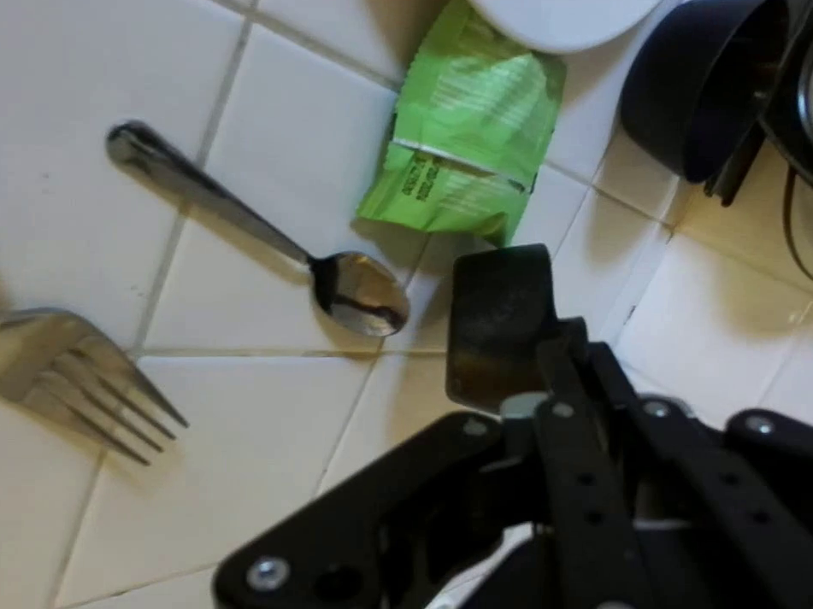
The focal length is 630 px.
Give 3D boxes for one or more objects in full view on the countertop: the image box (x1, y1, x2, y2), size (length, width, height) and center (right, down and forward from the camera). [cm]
- metal spoon: [106, 120, 409, 337]; [12.5, 2.8, 1.8]; [-4.1, -2.1, 22.2] cm

